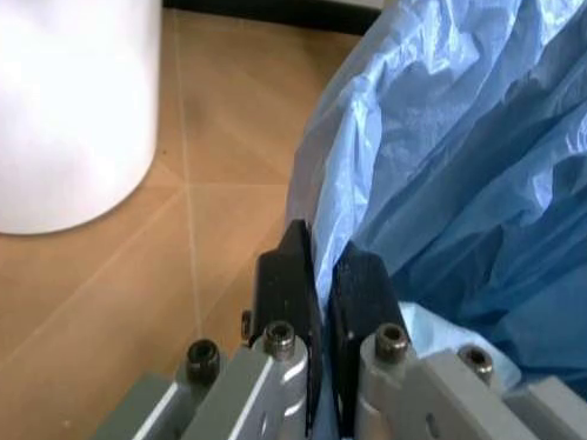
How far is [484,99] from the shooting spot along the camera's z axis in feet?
0.56

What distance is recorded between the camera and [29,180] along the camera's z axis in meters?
0.45

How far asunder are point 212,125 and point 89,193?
26.6cm

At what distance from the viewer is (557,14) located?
0.15 metres

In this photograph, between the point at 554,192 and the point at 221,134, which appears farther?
the point at 221,134

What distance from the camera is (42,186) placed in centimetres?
45.7

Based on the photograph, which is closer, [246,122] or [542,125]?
[542,125]

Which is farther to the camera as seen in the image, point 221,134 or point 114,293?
point 221,134

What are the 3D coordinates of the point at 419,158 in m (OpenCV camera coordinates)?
(0.056, -0.021, 0.173)

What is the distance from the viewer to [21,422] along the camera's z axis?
1.265 ft

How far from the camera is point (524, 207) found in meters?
0.20

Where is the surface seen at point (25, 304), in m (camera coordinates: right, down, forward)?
(-0.328, 0.077, 0.449)

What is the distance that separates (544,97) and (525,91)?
0.01m

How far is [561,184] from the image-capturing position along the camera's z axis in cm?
18.9

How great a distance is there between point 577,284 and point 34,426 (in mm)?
485

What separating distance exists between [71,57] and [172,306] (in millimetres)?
251

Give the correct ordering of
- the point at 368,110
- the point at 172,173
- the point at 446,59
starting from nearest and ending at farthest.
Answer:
1. the point at 368,110
2. the point at 446,59
3. the point at 172,173

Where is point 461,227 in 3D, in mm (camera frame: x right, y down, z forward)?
(93, 3, 212)

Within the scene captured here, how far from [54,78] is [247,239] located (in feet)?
0.99

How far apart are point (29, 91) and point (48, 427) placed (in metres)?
0.27

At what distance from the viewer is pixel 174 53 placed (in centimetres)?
79.5

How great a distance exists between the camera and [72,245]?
507 mm

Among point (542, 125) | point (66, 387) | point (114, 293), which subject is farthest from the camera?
point (114, 293)
